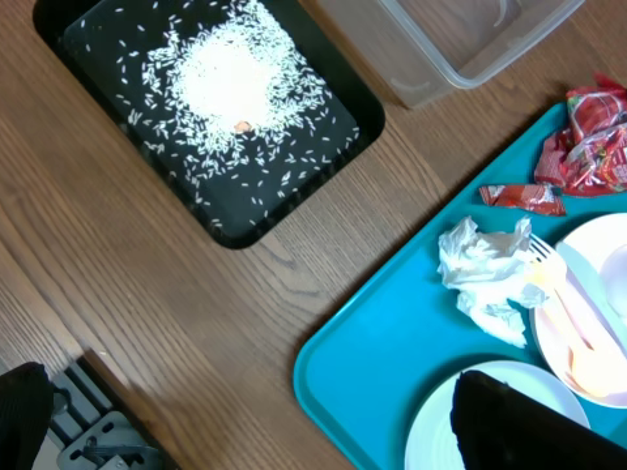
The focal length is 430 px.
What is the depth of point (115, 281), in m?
0.386
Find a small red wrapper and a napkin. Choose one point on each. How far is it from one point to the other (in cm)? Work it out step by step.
Small red wrapper: at (532, 197), depth ≈ 39.2 cm
Napkin: at (485, 259), depth ≈ 36.0 cm
Difference in the image plane ≈ 8.3 cm
Depth difference = 39.2 - 36.0 = 3.2 cm
Straight-line distance = √(difference in the image plane² + depth difference²) = √(8.3² + 3.2²) = 8.9 cm
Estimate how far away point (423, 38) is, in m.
0.308
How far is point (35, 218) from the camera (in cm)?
38.1
